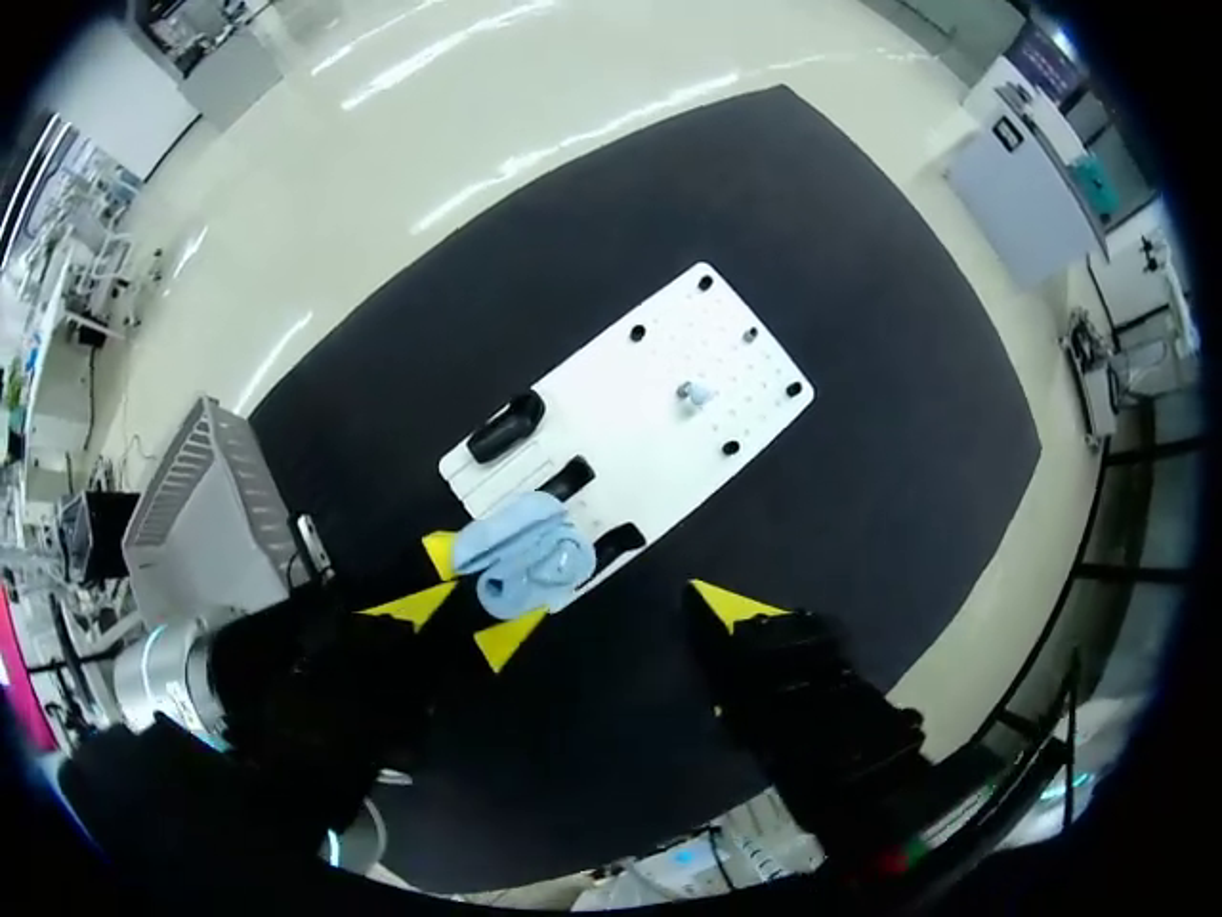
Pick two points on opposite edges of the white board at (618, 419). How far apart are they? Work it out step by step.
Physical size ≈ 15.7 cm
Opposite edges: (570, 358), (690, 511)
Size in the image = √((690 - 570)² + (511 - 358)²) = 194 px
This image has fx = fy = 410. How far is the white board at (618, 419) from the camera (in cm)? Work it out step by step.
Distance from the camera = focal length · physical size / size in the image = 410 · 15.7 / 194 = 33.2 cm
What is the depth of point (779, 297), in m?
0.33
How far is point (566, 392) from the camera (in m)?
0.32
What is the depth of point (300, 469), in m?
0.33
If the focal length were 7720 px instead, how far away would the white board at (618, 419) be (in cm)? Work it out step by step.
Distance from the camera = focal length · physical size / size in the image = 7720 · 15.7 / 194 = 624.8 cm
